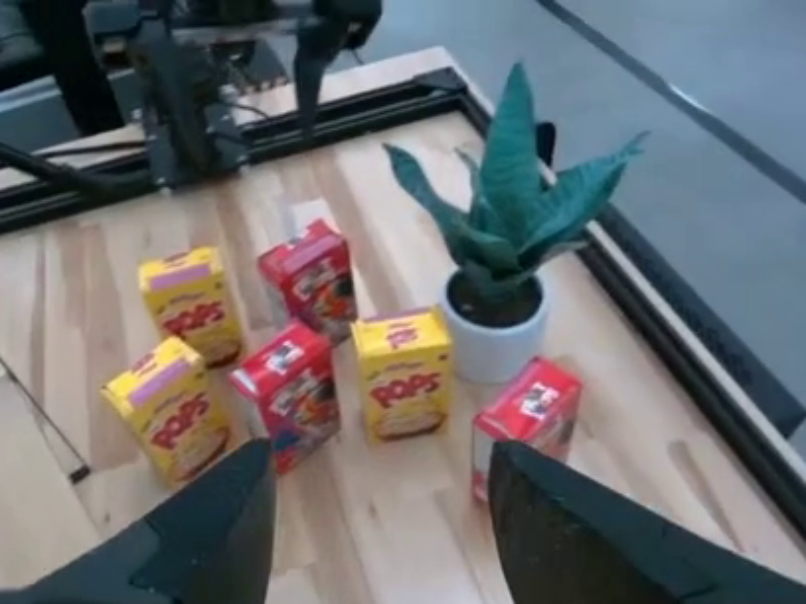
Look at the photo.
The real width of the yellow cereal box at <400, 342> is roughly 68 mm.
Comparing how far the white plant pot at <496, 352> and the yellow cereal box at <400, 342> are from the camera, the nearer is the yellow cereal box.
